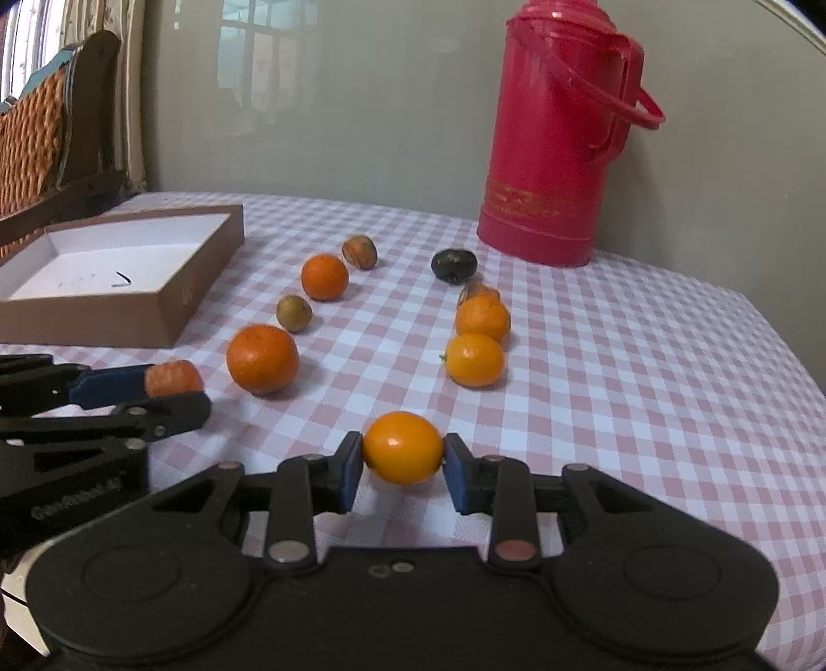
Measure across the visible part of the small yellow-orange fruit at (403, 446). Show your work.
Physical size ≈ 2.7 cm
Endpoints: (403, 411), (403, 485)
Apparent size = 485 - 411 = 74 px
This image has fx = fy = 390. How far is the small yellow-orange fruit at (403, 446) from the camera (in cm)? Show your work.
Distance from the camera = focal length * physical size / apparent size = 390 * 2.7 / 74 = 14.2 cm
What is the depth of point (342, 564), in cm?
5.4
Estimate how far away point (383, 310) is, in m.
0.300
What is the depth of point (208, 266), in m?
0.299
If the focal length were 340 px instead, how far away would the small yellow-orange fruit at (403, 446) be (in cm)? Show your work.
Distance from the camera = focal length * physical size / apparent size = 340 * 2.7 / 74 = 12.4 cm
